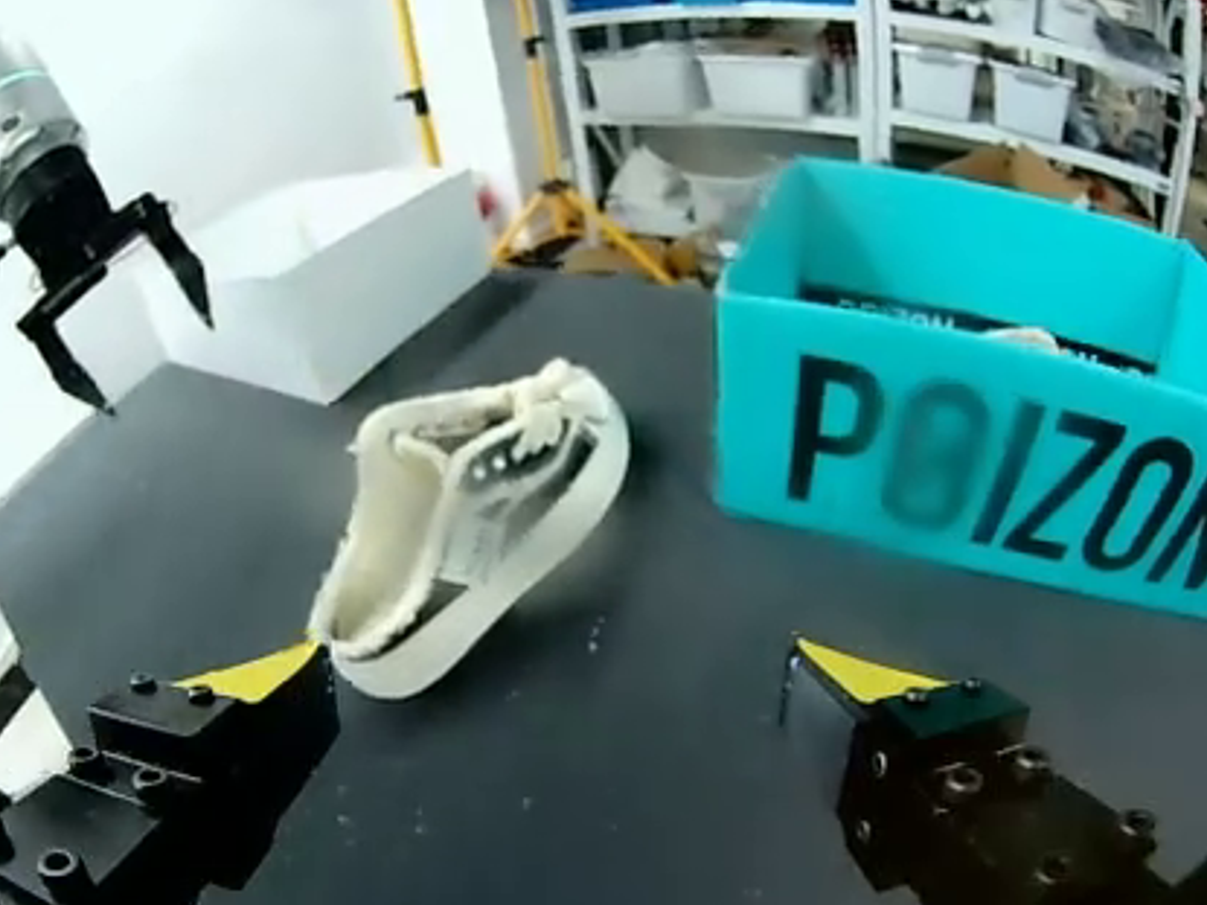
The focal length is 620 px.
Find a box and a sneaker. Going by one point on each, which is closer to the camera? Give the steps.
Box: pixel (996, 467), depth ≈ 26.5 cm
Sneaker: pixel (458, 519), depth ≈ 31.6 cm
Comparison: 26.5 < 31.6
Answer: box
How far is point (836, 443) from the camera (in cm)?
31.3
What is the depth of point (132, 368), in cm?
140.5
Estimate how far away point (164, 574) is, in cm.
41.9
